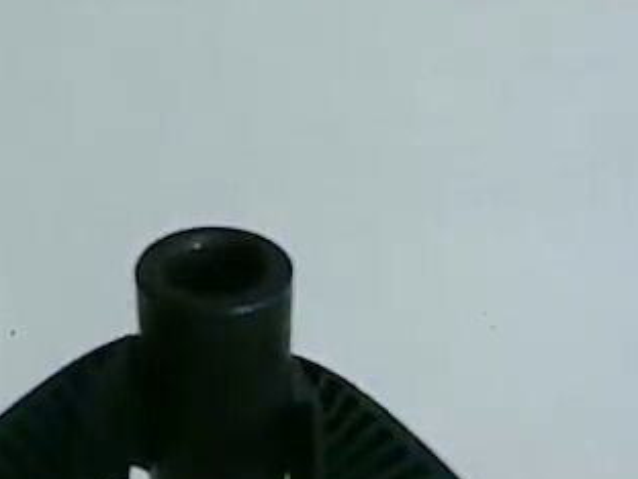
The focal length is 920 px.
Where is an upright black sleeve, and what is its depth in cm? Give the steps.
Position in the image: (215, 367)
Endpoints: (133, 385), (303, 376)
Size in pixels = √((303 − 133)² + (385 − 376)²) = 170 px
Real size ≈ 2.4 cm
Distance = focal length × real size ÷ size in pixels = 920 × 2.4 ÷ 170 = 13.0 cm
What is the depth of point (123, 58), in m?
0.258
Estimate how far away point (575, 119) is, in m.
0.278
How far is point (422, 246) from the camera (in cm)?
27.1
